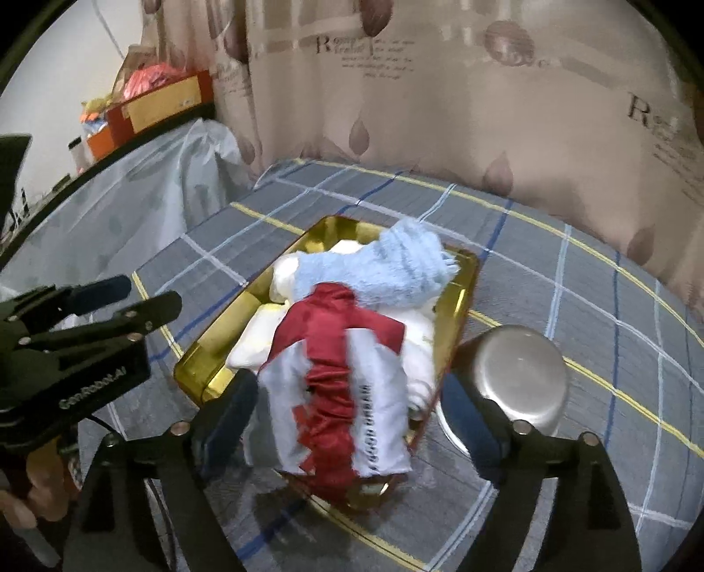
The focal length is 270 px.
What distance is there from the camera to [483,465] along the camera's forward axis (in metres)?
0.065

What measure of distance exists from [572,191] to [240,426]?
468mm

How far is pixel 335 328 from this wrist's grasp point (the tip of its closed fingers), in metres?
0.024

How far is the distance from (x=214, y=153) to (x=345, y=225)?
0.688 meters

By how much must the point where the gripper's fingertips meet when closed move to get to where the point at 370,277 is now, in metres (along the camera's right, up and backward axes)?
(0.011, 0.050, -0.042)

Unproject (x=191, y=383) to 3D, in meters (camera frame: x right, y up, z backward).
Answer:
(-0.129, -0.068, -0.183)

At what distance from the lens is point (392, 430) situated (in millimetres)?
118

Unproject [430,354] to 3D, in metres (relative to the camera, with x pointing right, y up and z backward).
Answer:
(0.051, -0.036, -0.167)

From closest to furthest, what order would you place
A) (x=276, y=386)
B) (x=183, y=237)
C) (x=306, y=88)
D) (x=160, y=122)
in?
1. (x=276, y=386)
2. (x=183, y=237)
3. (x=306, y=88)
4. (x=160, y=122)

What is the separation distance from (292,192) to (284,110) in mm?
216

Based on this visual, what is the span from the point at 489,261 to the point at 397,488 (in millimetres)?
262

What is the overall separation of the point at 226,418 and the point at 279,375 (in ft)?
0.163

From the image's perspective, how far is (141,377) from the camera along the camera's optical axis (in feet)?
0.270

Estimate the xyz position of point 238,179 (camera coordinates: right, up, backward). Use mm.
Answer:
(-384, 402, -797)

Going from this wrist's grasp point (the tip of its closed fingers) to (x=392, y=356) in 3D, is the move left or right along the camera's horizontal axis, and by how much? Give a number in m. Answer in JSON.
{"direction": "right", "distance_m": 0.020}

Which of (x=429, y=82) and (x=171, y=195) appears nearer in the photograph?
(x=429, y=82)

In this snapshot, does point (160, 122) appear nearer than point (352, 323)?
No

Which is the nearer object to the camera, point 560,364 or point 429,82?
point 560,364

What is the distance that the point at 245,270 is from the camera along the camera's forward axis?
1.017 ft

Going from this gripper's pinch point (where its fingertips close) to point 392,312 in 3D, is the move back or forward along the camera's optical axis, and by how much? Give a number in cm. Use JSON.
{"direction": "forward", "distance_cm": 4.6}

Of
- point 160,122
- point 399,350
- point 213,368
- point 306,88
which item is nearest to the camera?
point 399,350

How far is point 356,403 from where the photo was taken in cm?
12.2

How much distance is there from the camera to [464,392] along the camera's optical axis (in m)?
0.086

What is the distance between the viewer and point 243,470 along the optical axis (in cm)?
15.9

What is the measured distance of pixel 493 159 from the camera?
1.099 ft

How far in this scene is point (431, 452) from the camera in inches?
6.53

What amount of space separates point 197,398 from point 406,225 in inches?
7.64
